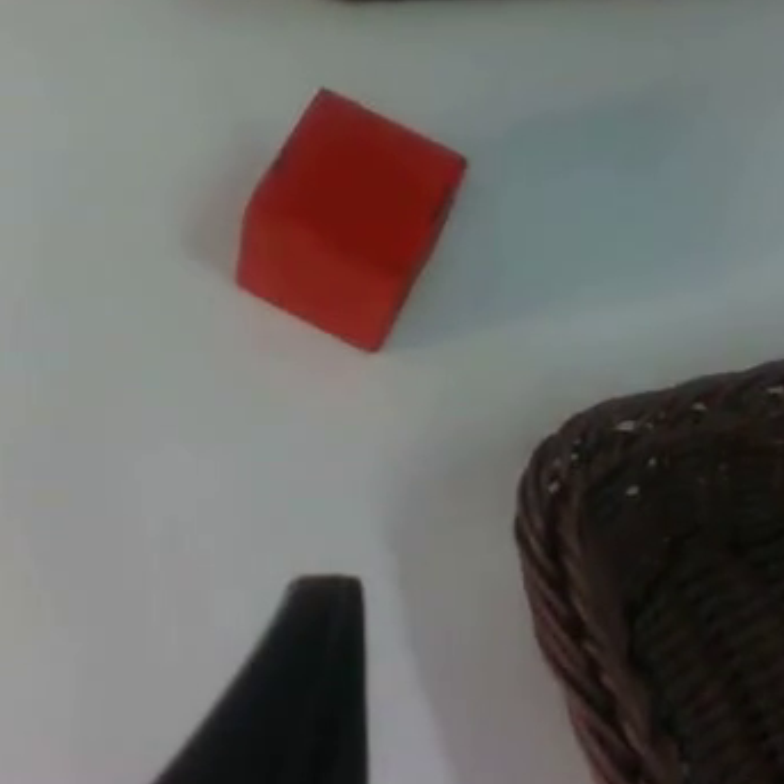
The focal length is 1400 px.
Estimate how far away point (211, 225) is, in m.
0.441
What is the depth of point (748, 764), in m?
0.377
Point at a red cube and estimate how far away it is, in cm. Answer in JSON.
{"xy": [346, 220], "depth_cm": 39.3}
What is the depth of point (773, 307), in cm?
46.1
